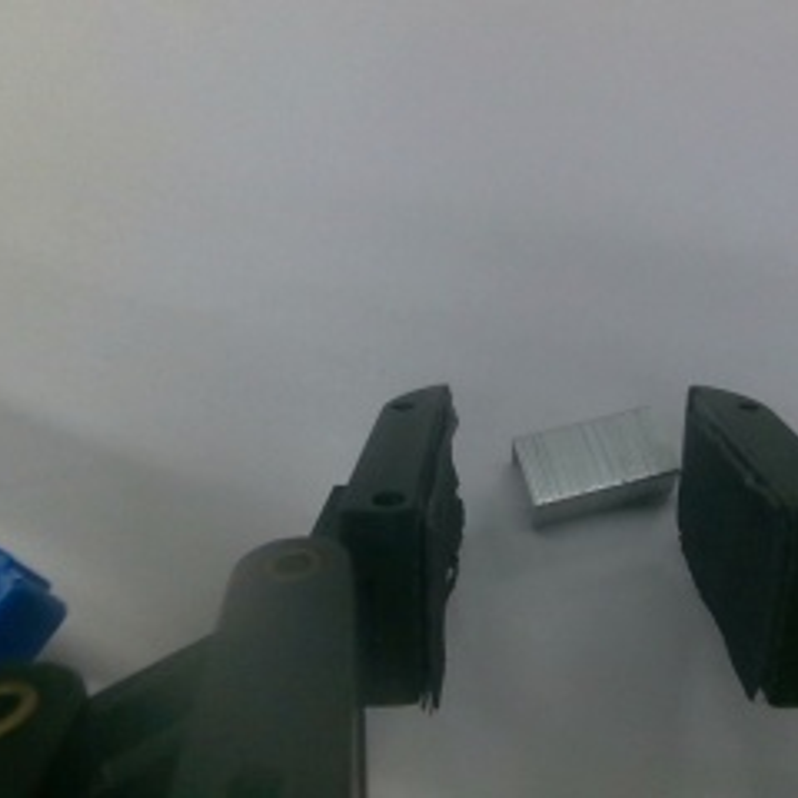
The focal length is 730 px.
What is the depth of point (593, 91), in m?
0.176
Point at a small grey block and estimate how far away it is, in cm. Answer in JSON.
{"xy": [596, 463], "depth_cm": 11.4}
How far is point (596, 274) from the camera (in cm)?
14.4
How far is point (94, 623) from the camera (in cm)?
10.6
